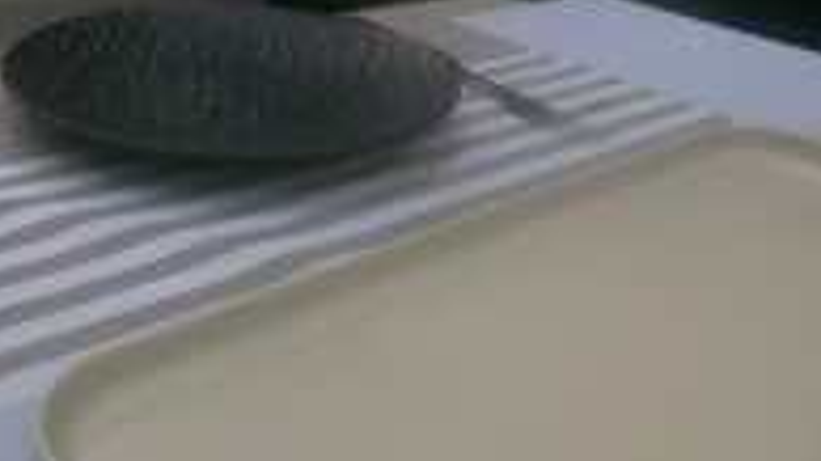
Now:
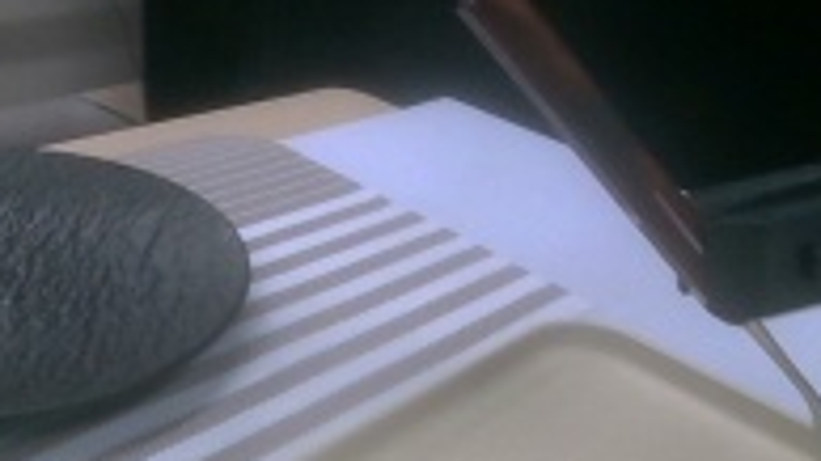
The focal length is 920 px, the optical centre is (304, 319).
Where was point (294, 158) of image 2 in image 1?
[463, 30]
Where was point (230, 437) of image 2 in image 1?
[456, 195]
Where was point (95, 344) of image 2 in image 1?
[333, 130]
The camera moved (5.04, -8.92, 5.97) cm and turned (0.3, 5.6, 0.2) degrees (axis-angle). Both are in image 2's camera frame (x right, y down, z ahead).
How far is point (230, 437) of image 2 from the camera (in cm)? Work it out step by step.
Same point in image 1: (456, 195)
Lens distortion: small
With the camera's turn undone = (456, 195) rotated by (-0.3, -5.6, -0.2) degrees = (364, 201)
Disparity in y = 201 − 437 = -236 px
Pixels from centre = 201 − 319 = -118 px
Depth = (focal length × move down − pixels from centre × move ahead) / disparity = (920 × (-8.92) − (-118) × 5.97) / (-236) = (-8206.4 − (-704.46)) / (-236) = -7501.94 / (-236) = 31.8 cm
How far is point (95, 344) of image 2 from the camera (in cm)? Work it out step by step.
Same point in image 1: (333, 130)
Lens distortion: small
With the camera's turn undone = (333, 130) rotated by (-0.3, -5.6, -0.2) degrees = (242, 135)
Disparity in y = 135 − 344 = -209 px
Pixels from centre = 135 − 319 = -184 px
Depth = (focal length × move down − pixels from centre × move ahead) / disparity = (920 × (-8.92) − (-184) × 5.97) / (-209) = (-8206.4 − (-1098.48)) / (-209) = -7107.92 / (-209) = 34.0 cm
